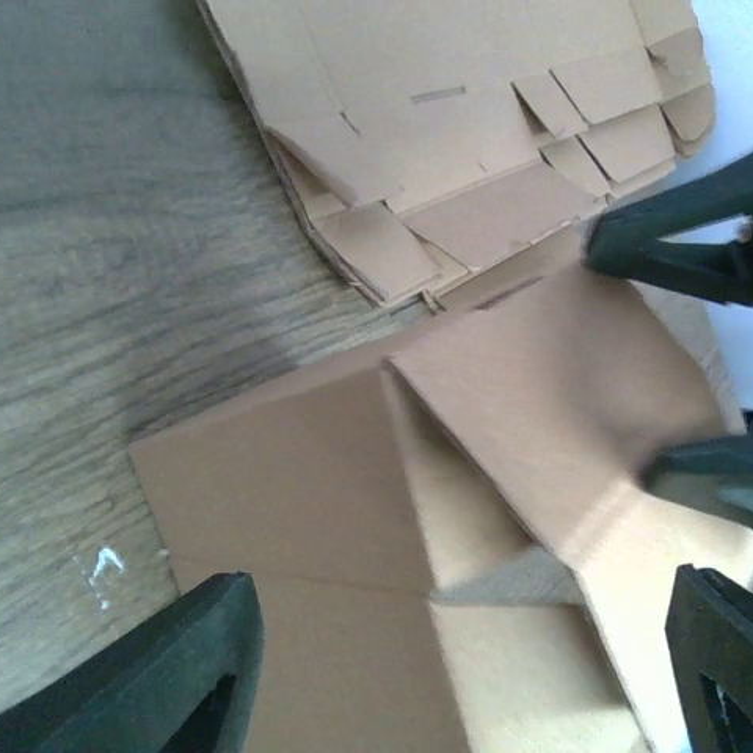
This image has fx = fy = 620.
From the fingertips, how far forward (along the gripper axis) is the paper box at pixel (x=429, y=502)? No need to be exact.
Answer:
0.03 metres
